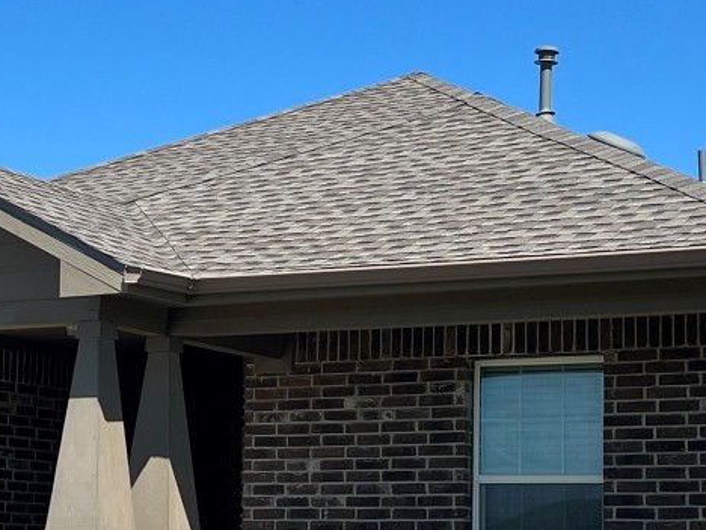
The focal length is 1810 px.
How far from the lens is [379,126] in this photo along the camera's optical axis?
53.2 ft

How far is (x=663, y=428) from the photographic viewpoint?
13.0 meters

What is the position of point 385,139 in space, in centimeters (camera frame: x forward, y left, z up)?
(1566, -27, 107)

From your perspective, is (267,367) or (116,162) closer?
(267,367)

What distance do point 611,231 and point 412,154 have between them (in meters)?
3.32

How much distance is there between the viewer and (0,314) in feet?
41.2

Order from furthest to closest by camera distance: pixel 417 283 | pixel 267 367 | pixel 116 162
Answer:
pixel 116 162 > pixel 267 367 > pixel 417 283

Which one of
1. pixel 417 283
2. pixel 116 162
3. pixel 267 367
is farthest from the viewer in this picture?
pixel 116 162

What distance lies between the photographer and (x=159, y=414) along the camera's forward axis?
12854mm

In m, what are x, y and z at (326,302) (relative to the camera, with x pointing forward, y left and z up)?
(12.48, 0.18, -0.26)

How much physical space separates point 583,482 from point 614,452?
0.35m

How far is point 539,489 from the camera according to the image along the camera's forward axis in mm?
13364

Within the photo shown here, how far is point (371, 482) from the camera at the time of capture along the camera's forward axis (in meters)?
13.8

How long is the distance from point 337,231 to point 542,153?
2012mm

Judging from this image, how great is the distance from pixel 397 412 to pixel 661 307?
9.44 ft

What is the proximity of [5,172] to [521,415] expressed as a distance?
425 centimetres

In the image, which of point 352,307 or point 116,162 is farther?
point 116,162

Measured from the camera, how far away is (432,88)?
17.1 metres

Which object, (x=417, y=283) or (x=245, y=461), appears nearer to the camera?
(x=417, y=283)

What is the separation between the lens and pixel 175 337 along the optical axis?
12.9 meters

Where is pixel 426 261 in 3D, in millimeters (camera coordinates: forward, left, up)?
(11866, -473, 19)

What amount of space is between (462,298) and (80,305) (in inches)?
102

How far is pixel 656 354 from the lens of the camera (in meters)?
13.0
